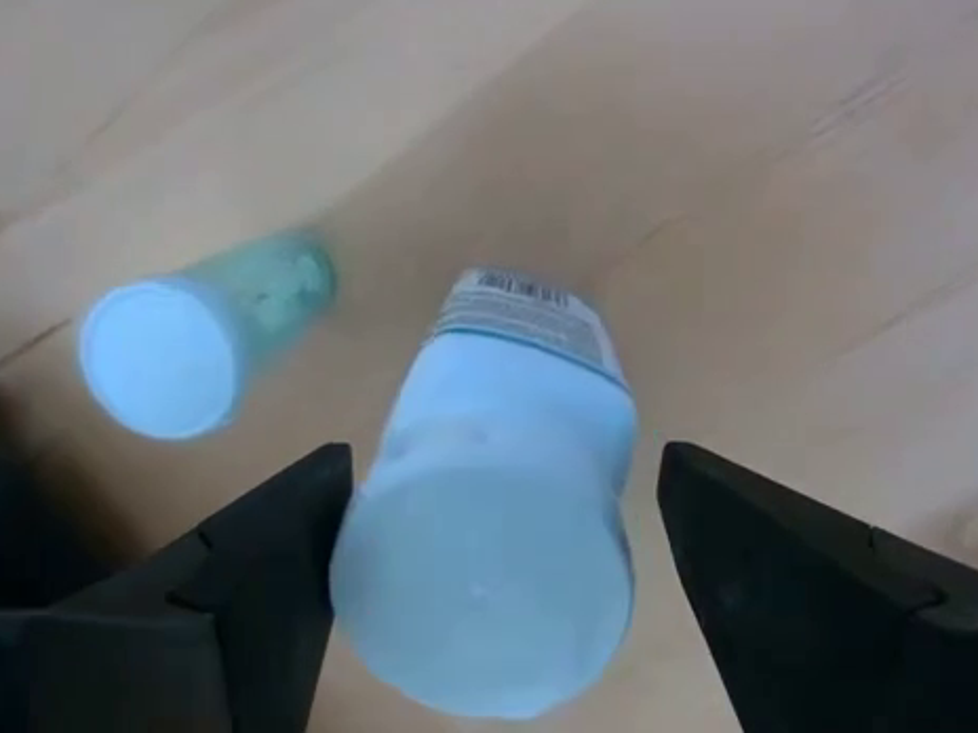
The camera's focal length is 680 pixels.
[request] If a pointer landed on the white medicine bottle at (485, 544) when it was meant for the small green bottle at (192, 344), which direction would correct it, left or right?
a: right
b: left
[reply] b
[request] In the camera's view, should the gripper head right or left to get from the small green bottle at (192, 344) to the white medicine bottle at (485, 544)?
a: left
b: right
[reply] b
